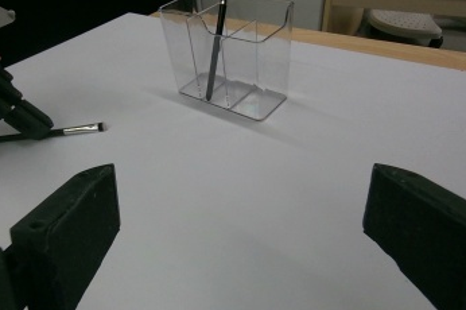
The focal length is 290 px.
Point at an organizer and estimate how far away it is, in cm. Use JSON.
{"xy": [253, 57], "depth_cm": 26.1}
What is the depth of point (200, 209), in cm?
23.7
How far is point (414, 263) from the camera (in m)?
0.081
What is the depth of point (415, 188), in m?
0.080
